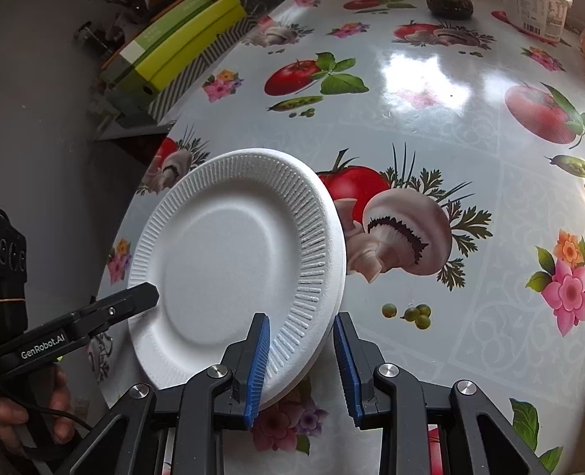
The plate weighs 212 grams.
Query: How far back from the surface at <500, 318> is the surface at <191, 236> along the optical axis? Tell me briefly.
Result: It's 9.7 centimeters deeper.
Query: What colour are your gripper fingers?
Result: Black
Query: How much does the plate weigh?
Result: 212 grams
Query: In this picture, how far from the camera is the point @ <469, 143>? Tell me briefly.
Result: About 13.7 centimeters from the camera.
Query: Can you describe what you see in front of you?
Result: A white plate with a ridged rim is by my black gripper fingers, above a table with a shiny cover printed with tomatoes, mushrooms and flowers. A hand is partly visible at the lower left, and some other items sit at the far edge of the table. Beyond the table's left side there is a yellow and green object in a darker area.
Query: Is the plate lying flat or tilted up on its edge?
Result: Tilted up on its edge
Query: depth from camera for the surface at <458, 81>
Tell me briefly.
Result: 16.0 centimeters.
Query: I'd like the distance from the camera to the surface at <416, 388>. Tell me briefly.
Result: That's 6.4 centimeters.
